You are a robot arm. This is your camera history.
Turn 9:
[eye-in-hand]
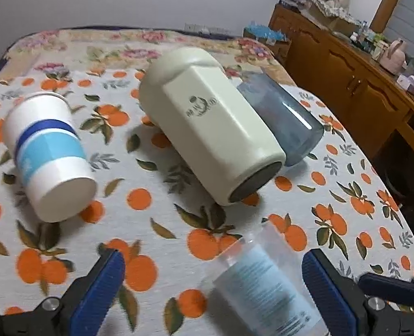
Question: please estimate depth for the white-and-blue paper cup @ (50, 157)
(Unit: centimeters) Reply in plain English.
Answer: The distance between the lens and the white-and-blue paper cup @ (50, 157) is 14.2 cm.

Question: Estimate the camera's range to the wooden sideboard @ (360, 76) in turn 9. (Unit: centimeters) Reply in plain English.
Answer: The image puts the wooden sideboard @ (360, 76) in turn 9 at a depth of 122.2 cm.

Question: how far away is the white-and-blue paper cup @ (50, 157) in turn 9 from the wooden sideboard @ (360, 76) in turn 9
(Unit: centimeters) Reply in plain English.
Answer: The direct distance between the wooden sideboard @ (360, 76) in turn 9 and the white-and-blue paper cup @ (50, 157) in turn 9 works out to 157.9 cm.

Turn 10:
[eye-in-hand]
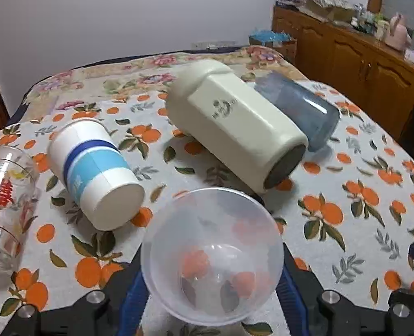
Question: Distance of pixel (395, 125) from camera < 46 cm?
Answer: No.

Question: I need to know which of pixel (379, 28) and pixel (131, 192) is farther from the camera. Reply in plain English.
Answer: As for pixel (379, 28) and pixel (131, 192), the farther away is pixel (379, 28).

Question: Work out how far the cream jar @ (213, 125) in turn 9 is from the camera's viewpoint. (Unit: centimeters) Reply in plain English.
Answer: The image puts the cream jar @ (213, 125) in turn 9 at a depth of 18.5 cm.

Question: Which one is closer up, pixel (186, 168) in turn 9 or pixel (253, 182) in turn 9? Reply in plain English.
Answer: Out of pixel (186, 168) in turn 9 and pixel (253, 182) in turn 9, closest to the camera is pixel (253, 182) in turn 9.

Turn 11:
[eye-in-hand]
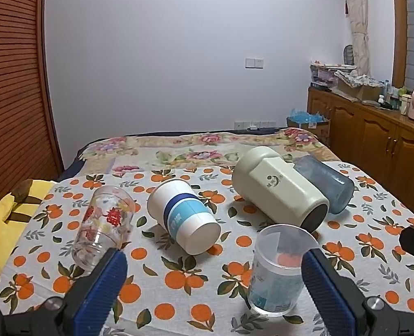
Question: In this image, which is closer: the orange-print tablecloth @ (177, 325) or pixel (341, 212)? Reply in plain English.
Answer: Comparing how far the orange-print tablecloth @ (177, 325) and pixel (341, 212) are from the camera, the nearer is the orange-print tablecloth @ (177, 325).

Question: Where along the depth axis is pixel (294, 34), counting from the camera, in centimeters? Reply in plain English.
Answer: In this image, the depth of pixel (294, 34) is roughly 204.4 cm.

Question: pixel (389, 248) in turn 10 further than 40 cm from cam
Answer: No.

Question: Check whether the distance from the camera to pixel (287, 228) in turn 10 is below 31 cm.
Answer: Yes.

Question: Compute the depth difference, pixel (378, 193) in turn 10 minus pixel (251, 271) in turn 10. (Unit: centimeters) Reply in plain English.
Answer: Pixel (378, 193) in turn 10 is farther from the camera than pixel (251, 271) in turn 10 by 14.8 cm.

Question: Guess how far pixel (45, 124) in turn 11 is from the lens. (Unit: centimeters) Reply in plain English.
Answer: The estimated depth of pixel (45, 124) in turn 11 from the camera is 107.3 cm.

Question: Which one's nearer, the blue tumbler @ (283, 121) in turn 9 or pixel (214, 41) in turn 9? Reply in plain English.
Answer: The blue tumbler @ (283, 121) in turn 9 and pixel (214, 41) in turn 9 differ in depth, and the closer of them is the blue tumbler @ (283, 121) in turn 9.

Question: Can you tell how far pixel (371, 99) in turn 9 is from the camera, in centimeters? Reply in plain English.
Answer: Relative to the camera, pixel (371, 99) in turn 9 sits at a depth of 117.0 cm.

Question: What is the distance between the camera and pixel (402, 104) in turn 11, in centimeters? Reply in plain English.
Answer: Seen from the camera, pixel (402, 104) in turn 11 lies at a depth of 137.5 cm.

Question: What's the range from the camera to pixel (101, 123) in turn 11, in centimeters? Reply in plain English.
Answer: Looking through the camera, pixel (101, 123) in turn 11 is about 214.4 cm away.

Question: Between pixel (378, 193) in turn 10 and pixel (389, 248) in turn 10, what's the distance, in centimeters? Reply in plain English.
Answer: The Euclidean distance from pixel (378, 193) in turn 10 to pixel (389, 248) in turn 10 measures 7.5 cm.

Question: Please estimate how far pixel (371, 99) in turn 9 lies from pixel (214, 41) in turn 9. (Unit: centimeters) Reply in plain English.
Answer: The estimated distance from pixel (214, 41) in turn 9 to pixel (371, 99) in turn 9 is 94.8 cm.

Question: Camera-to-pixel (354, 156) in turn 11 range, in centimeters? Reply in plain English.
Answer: The distance between the camera and pixel (354, 156) in turn 11 comes out to 168.5 cm.

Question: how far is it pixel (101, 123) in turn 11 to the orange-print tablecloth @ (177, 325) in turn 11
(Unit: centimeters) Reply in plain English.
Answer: From pixel (101, 123) in turn 11 to the orange-print tablecloth @ (177, 325) in turn 11 it is 222.9 cm.

